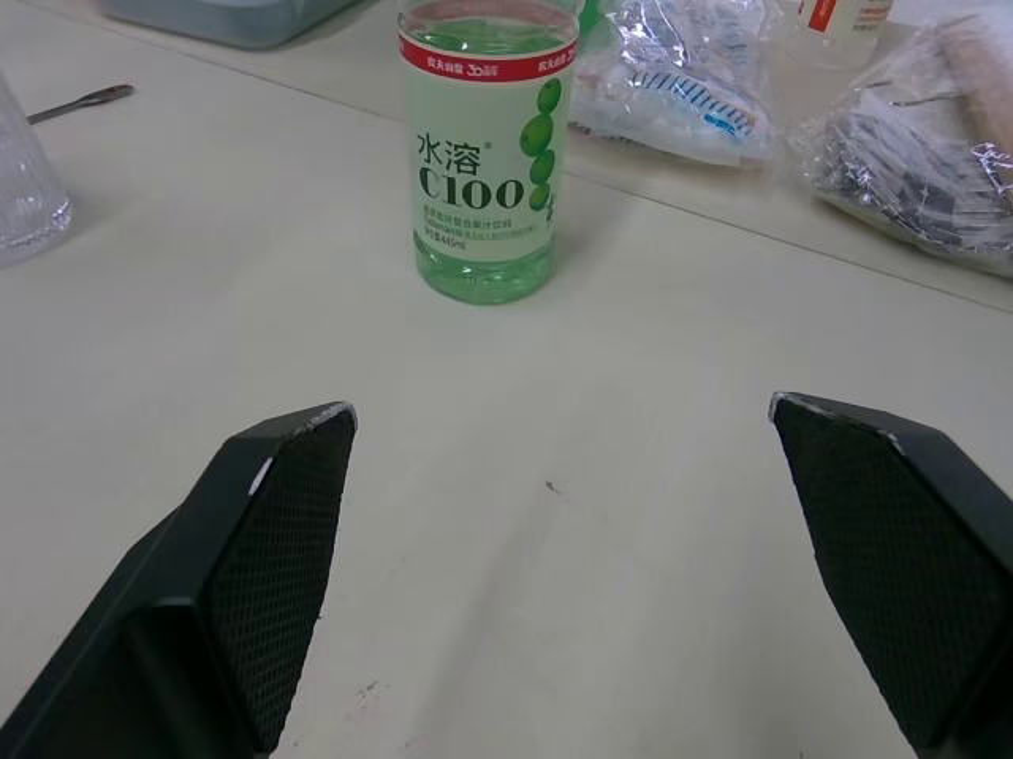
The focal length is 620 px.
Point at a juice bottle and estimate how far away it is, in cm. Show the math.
Pixel: (483, 152)
Opposite edges: (410, 152), (561, 152)
Size in pixels = 561 - 410 = 151 px
Physical size: about 5.6 cm
Depth = focal length * physical size / size in pixels = 620 * 5.6 / 151 = 23.0 cm
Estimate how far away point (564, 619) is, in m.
0.172
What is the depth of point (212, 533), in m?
0.061
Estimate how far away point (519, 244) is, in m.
0.247
